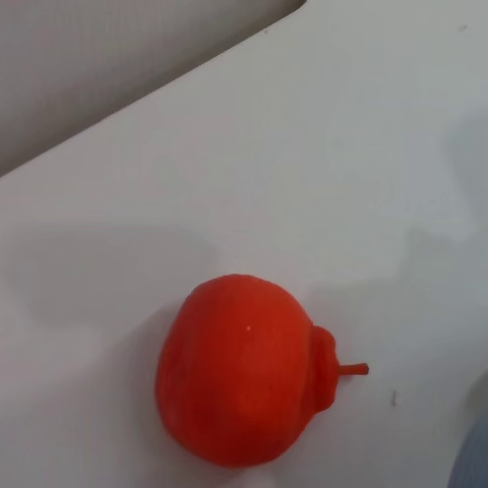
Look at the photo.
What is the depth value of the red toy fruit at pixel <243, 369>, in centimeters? 24.9 cm
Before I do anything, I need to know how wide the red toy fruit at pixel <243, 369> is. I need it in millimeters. 79 mm
